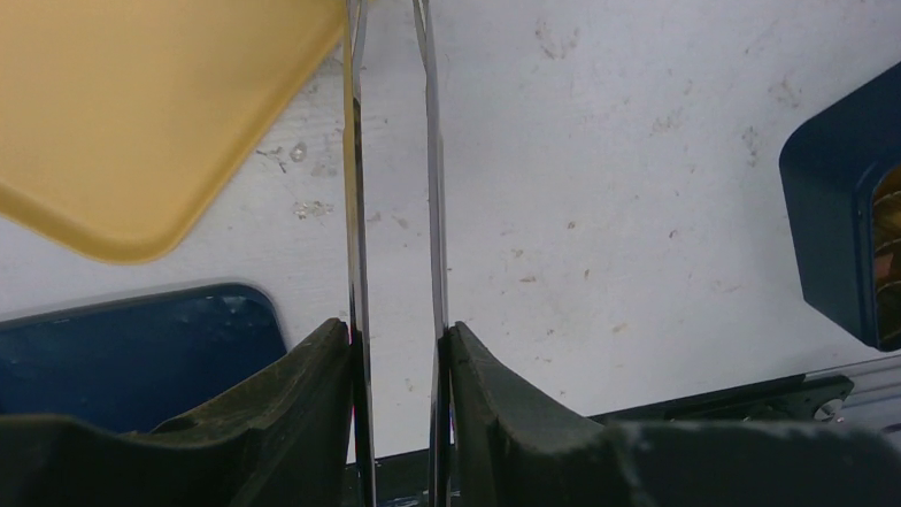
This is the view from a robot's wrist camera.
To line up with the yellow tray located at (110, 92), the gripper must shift left.
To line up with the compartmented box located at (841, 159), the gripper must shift right.
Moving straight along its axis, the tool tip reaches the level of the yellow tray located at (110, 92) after 11.7 centimeters.
